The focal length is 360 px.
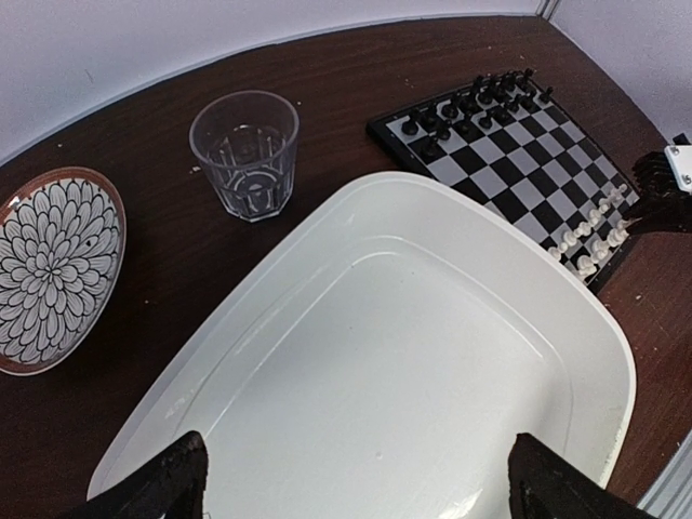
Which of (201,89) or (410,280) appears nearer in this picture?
(410,280)

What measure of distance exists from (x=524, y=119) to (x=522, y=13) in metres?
0.41

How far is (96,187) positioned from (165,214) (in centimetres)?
7.9

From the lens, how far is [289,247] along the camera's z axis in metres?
0.22

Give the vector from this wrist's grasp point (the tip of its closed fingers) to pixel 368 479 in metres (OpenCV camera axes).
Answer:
(0.008, 0.104, 0.149)

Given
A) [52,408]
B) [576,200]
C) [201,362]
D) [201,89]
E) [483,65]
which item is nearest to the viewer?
[201,362]

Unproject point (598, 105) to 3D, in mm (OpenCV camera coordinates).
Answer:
(401, -272, 469)

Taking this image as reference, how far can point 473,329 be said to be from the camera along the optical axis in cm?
29.6

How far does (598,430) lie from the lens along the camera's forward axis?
214 millimetres

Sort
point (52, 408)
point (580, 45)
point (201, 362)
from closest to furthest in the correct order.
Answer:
point (201, 362)
point (52, 408)
point (580, 45)

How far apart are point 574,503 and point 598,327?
8.89 inches

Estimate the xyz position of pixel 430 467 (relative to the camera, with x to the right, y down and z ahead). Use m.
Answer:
(0.058, 0.153, 0.250)

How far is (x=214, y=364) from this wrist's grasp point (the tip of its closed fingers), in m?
0.16

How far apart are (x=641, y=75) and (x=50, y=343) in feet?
3.28

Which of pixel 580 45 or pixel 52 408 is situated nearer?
pixel 52 408

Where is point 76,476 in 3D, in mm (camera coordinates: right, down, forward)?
(-237, 174, 210)

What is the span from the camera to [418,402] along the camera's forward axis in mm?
269

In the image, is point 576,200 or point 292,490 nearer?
point 292,490

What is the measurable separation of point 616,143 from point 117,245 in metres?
0.65

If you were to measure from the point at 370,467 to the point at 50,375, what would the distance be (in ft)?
0.96

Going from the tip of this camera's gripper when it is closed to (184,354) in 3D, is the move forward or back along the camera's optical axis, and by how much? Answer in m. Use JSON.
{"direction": "forward", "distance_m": 0.097}

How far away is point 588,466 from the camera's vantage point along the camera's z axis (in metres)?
0.20

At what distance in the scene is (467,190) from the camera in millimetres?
336

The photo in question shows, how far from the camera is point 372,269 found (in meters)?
0.30

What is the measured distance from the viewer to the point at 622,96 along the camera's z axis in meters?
0.50

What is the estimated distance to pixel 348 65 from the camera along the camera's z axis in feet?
1.37

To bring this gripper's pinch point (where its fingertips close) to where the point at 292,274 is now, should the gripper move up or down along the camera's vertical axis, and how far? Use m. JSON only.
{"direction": "up", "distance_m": 0.050}
